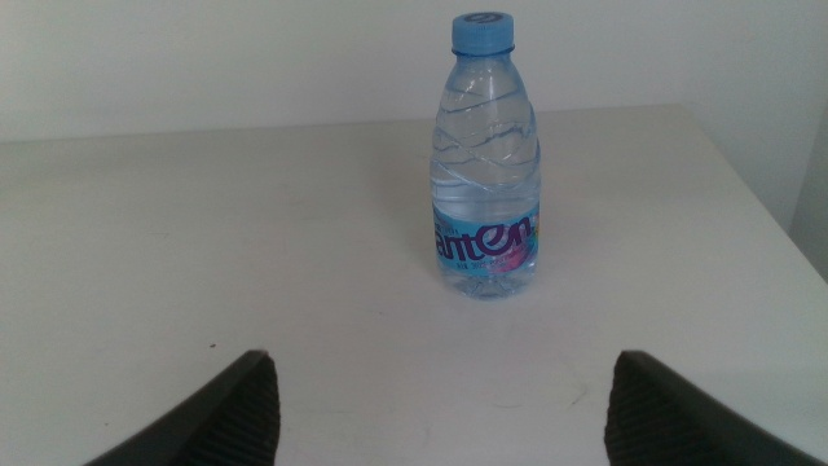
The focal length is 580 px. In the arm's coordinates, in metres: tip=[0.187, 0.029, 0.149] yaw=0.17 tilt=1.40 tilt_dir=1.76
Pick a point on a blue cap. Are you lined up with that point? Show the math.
Blue cap: at (481, 30)
Where the gripper would land if lowered vertically: below the picture
Offset right in the picture ≈ 0.027 m
Offset up in the picture ≈ 0.206 m
Picture right, in the arm's axes = (cos(yaw), sin(yaw)) = (cos(0.17), sin(0.17)) = (0.986, 0.169)
Picture up, in the arm's axes = (-sin(yaw), cos(yaw)) = (-0.169, 0.986)
Move = offset right × picture right + offset up × picture up = 0.027 × (0.986, 0.169) + 0.206 × (-0.169, 0.986) = (-0.008, 0.208) m
New position = tip + move = (0.187, 0.029) + (-0.008, 0.208) = (0.179, 0.237) m
Distance to move = √((-0.008)² + 0.208²) = 0.208 m
Lined up (within 0.02 m)? 0.208 ≥ 0.02, so no
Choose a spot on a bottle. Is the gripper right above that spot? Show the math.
Bottle: at (487, 146)
Where the gripper would land if lowered vertically: below the picture
Offset right in the picture ≈ 0.028 m
Offset up in the picture ≈ 0.203 m
Picture right, in the arm's axes = (cos(yaw), sin(yaw)) = (cos(0.17), sin(0.17)) = (0.986, 0.169)
Picture up, in the arm's axes = (-sin(yaw), cos(yaw)) = (-0.169, 0.986)
Move = offset right × picture right + offset up × picture up = 0.028 × (0.986, 0.169) + 0.203 × (-0.169, 0.986) = (-0.007, 0.205) m
New position = tip + move = (0.187, 0.029) + (-0.007, 0.205) = (0.180, 0.234) m
Distance to move = √((-0.007)² + 0.205²) = 0.205 m
Lined up (within 0.02 m)? 0.205 ≥ 0.02, so no
